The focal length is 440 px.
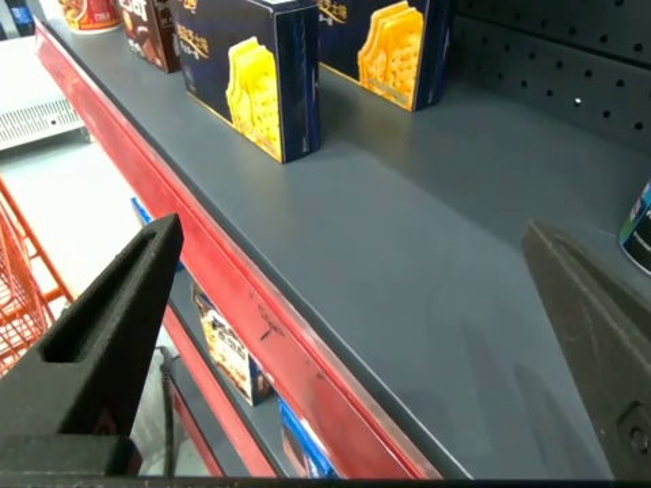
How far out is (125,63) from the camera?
430mm

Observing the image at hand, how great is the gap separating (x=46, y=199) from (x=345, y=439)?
1.659 metres

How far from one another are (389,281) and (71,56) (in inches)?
16.55

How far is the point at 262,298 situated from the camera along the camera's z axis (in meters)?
0.230

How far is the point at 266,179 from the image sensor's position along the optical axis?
0.298 meters

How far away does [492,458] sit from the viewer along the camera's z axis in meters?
0.163

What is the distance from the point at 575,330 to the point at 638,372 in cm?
2.0

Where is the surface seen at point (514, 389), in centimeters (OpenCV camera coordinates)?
(7.8, 6.0, 18.3)

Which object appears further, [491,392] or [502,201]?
[502,201]

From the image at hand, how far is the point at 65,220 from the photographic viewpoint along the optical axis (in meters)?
1.449

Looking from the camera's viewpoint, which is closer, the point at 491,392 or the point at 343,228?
the point at 491,392

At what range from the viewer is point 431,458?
0.166 meters

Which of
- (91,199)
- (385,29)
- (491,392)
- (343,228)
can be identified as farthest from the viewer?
(91,199)

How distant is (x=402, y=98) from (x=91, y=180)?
1519 millimetres

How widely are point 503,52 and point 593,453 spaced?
313mm

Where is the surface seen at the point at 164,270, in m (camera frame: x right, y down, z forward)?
(-0.039, 0.006, 0.107)

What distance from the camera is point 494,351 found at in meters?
0.196

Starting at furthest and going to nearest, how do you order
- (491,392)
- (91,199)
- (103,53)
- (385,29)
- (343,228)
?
(91,199) > (103,53) > (385,29) > (343,228) > (491,392)

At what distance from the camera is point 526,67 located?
35.2 cm

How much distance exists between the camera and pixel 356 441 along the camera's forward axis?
19.0cm

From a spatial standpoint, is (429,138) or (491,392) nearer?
(491,392)

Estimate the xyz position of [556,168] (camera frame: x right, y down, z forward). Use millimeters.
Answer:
(154, -50, 294)

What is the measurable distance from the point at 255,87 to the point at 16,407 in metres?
0.259
